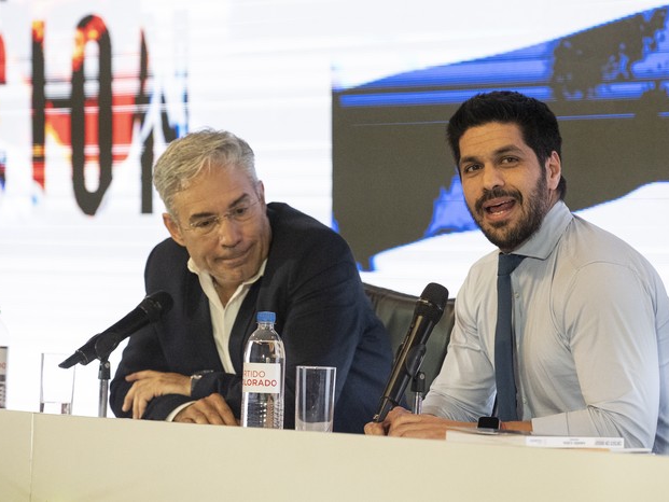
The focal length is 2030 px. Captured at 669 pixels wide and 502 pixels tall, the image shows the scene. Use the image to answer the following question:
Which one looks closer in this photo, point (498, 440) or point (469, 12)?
point (498, 440)

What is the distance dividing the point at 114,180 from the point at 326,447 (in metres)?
5.72

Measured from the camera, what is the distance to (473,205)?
5119 millimetres

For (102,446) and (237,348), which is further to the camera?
(237,348)

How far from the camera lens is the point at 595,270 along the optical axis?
179 inches

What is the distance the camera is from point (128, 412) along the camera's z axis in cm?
543

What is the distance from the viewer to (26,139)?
8749mm

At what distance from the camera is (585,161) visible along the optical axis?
7085 millimetres

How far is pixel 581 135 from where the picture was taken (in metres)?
7.09

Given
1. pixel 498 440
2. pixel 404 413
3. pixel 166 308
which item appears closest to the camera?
pixel 498 440

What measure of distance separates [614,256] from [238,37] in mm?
3782

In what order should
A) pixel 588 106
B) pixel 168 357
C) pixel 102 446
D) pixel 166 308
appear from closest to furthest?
pixel 102 446 < pixel 166 308 < pixel 168 357 < pixel 588 106

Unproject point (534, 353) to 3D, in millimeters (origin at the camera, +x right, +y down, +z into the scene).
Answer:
(470, 241, 4748)

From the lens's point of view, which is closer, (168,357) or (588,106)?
(168,357)

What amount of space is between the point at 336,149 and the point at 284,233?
84.9 inches

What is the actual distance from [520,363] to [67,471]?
175cm

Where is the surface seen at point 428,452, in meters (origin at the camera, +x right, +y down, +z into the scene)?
(0.12, 0.26, 2.66)

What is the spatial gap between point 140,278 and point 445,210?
1.54 metres

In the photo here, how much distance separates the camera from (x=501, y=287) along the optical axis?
193 inches

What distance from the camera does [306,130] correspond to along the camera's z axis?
25.8 feet

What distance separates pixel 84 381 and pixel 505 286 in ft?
4.71

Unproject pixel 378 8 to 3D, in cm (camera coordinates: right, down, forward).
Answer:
(17, -92, 769)

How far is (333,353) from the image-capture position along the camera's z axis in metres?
5.22
